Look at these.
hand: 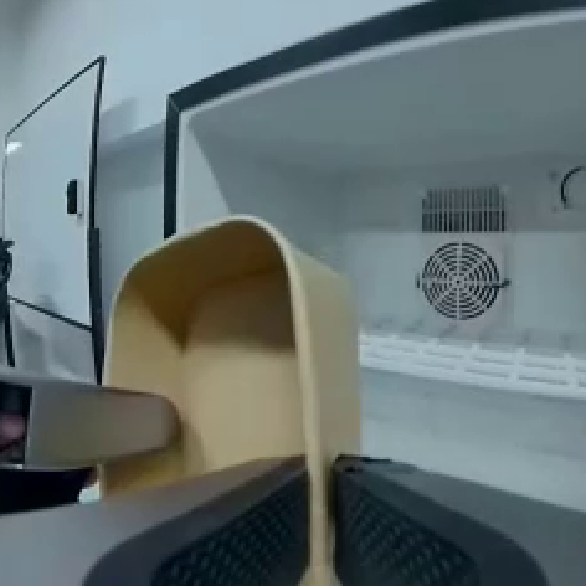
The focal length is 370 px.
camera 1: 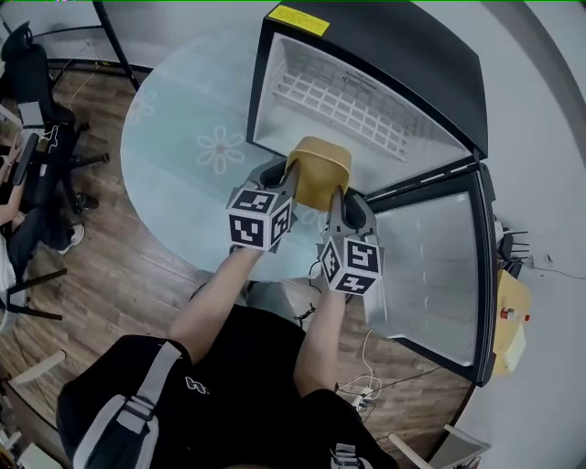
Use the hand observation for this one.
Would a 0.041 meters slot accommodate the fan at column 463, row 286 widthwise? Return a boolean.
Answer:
False
